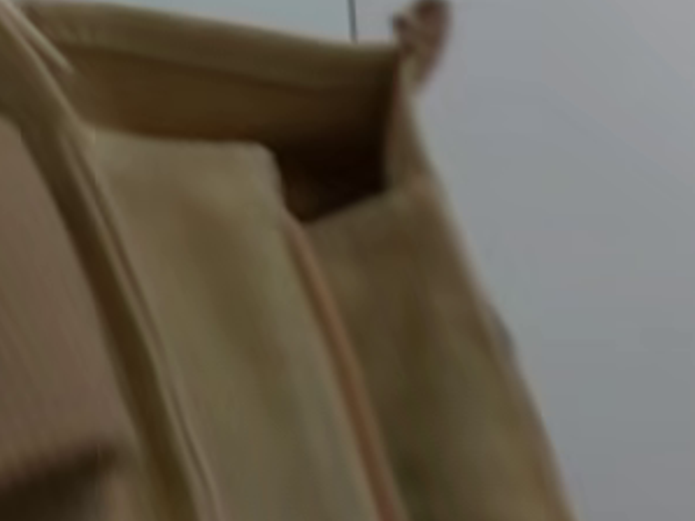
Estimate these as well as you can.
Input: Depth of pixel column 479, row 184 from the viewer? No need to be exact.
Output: 59cm
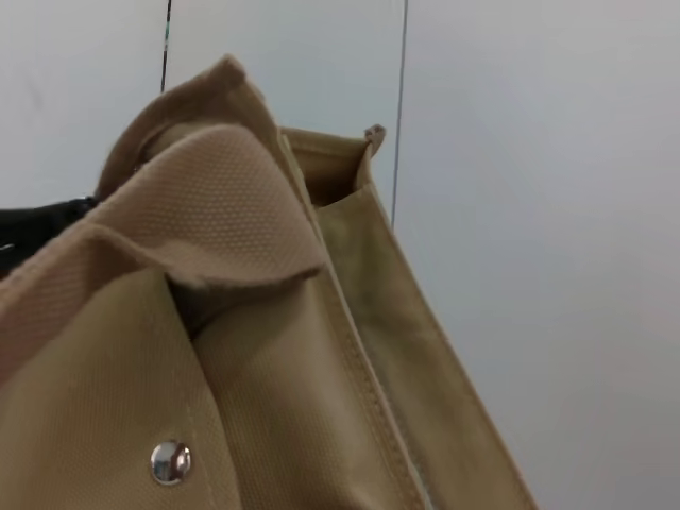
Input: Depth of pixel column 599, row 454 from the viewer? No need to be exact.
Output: 51cm
